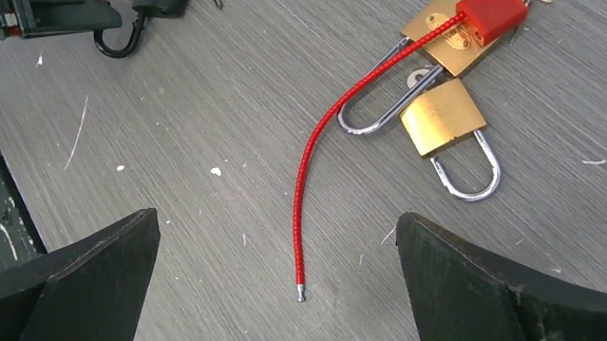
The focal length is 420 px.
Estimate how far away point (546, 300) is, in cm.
6.9
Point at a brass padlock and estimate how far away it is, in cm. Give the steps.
Location: (443, 115)
Edge pixels: (426, 91), (486, 198)
Apparent size = sqrt((486 - 426)^2 + (198 - 91)^2) = 123 px
Actual size ≈ 8.2 cm
Depth = focal length * actual size / apparent size = 420 * 8.2 / 123 = 28.0 cm
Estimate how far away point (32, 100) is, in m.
0.46
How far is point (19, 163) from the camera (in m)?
0.45
